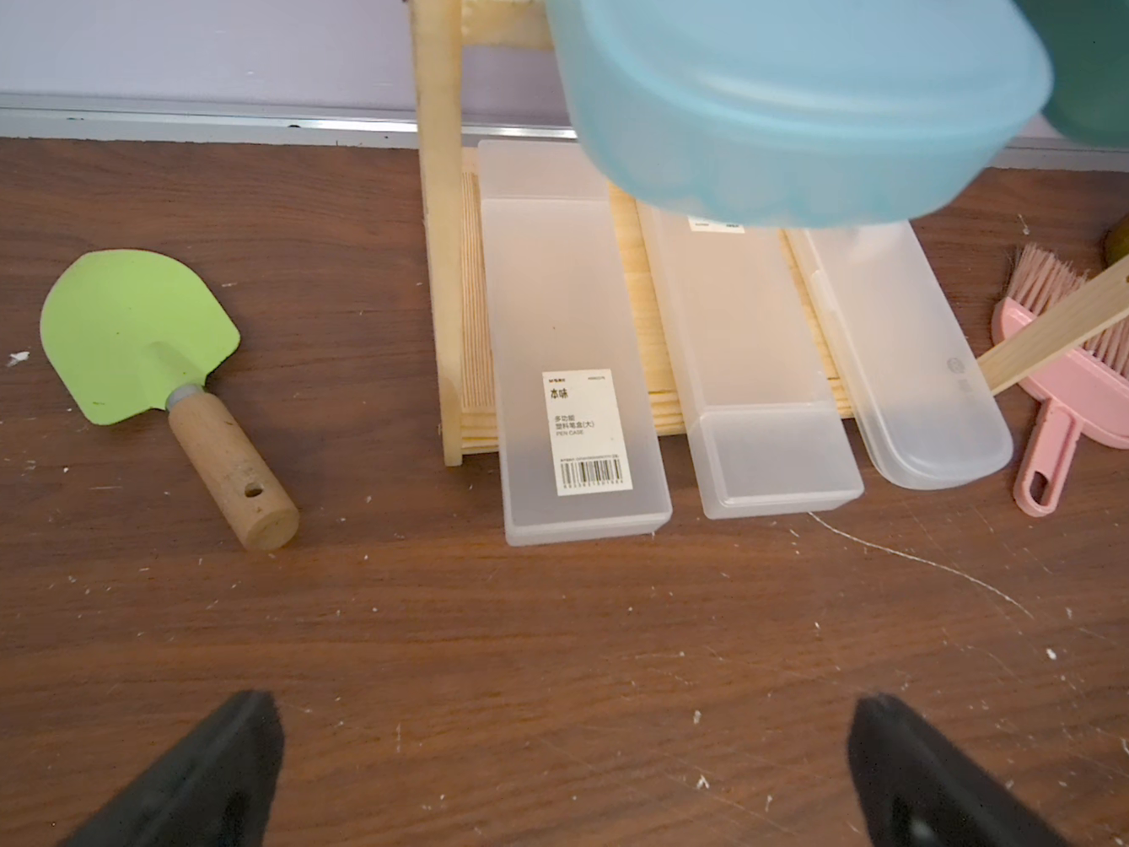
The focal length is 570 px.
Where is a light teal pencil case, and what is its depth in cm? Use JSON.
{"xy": [767, 27], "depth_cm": 7.8}
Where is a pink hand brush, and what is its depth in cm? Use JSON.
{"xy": [1081, 377], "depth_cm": 37.3}
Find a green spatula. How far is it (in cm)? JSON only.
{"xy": [145, 343], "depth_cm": 28.1}
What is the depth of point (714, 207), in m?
0.082
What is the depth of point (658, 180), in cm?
8.0
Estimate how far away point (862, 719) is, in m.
0.088
